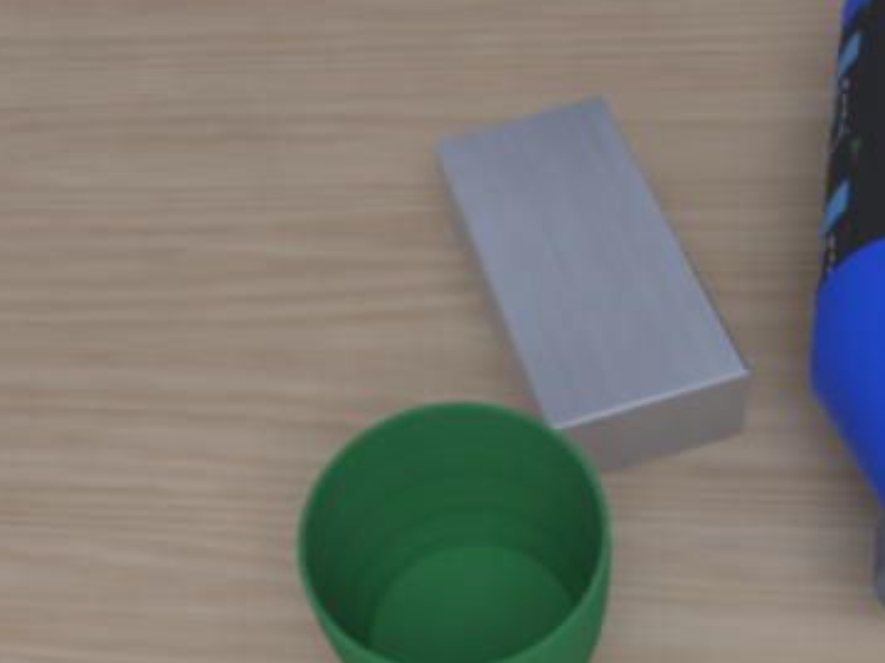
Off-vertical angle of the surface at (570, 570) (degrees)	14
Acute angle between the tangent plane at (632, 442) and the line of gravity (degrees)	0
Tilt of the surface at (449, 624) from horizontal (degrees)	0
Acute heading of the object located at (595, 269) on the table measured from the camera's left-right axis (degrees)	74
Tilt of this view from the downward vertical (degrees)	39
